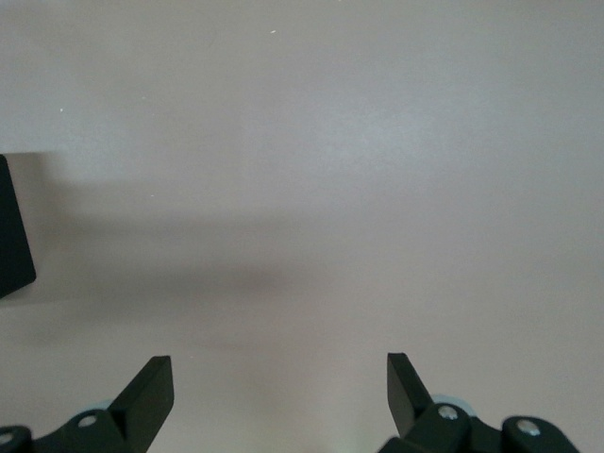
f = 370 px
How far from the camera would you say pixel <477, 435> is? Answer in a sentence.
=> I'd estimate 10.1cm.
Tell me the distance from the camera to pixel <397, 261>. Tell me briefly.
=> 60.8cm.
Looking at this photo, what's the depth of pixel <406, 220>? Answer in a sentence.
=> That's 59.7cm.
